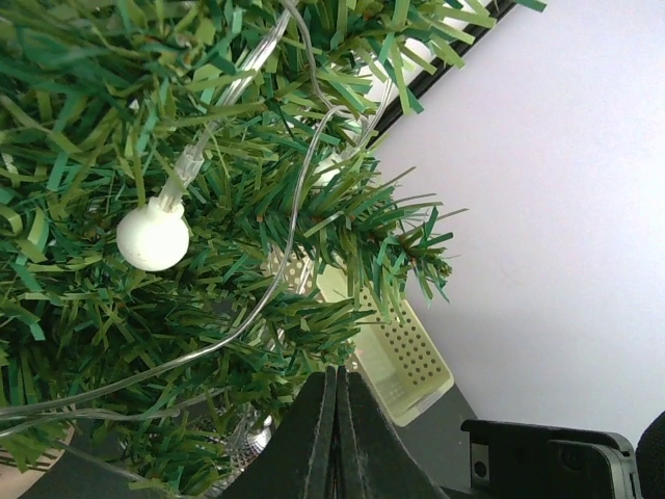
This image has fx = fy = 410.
Input: closer to camera: the point at (447,417) or the point at (159,347)?
[A] the point at (447,417)
[B] the point at (159,347)
Output: B
Input: What distance separates the point at (163,432) from the camera?
[A] 13.4 centimetres
[B] 28.9 centimetres
Output: A
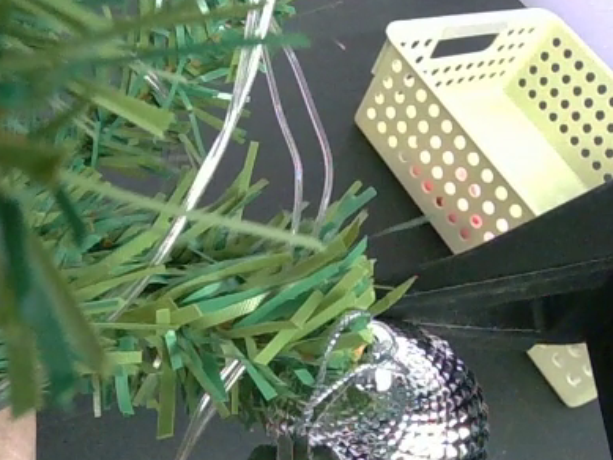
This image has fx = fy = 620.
Input: closer to camera: the point at (372,118) or the point at (366,378)?
[A] the point at (366,378)
[B] the point at (372,118)
Output: A
Input: What distance separates the point at (367,426) from the camera?
[A] 22.9 centimetres
[B] 11.6 centimetres
Output: B
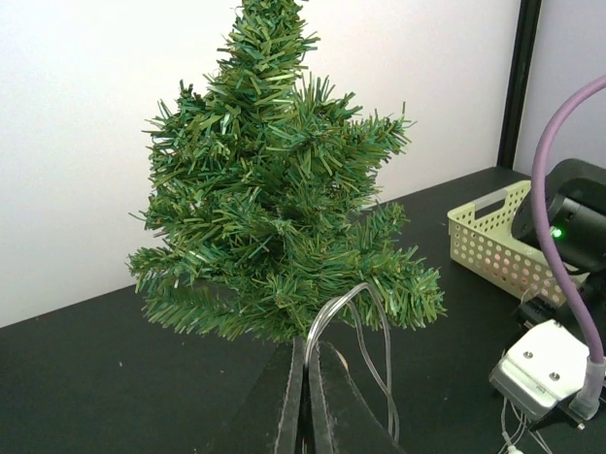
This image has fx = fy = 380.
Input: closer to camera: the point at (207,222) or the point at (399,224)?
[A] the point at (207,222)
[B] the point at (399,224)
Output: A
Input: What distance separates the point at (353,274) from the camera?
[A] 27.7 centimetres
[B] 17.8 centimetres
Output: A
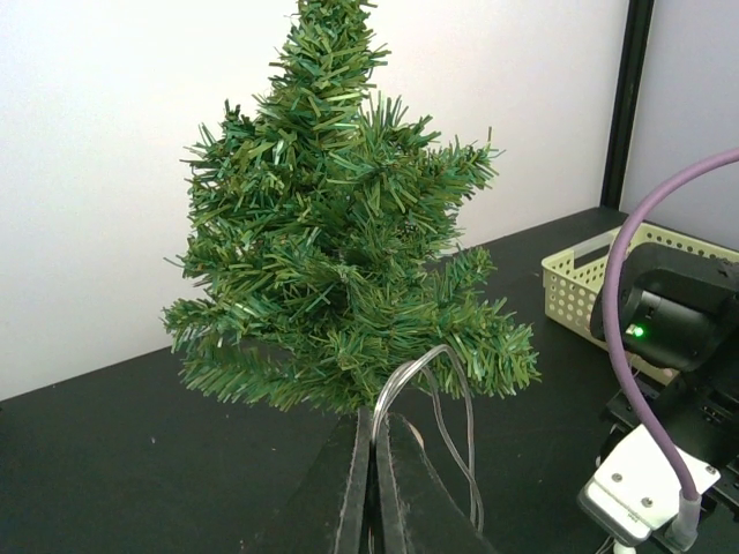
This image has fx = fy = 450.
Input: closer to camera: the point at (371,464) or the point at (519,193)?
[A] the point at (371,464)
[B] the point at (519,193)
Output: A
Input: What distance separates the point at (118,147) from the camera?
[A] 57.1 centimetres
[B] 37.4 centimetres
Output: A
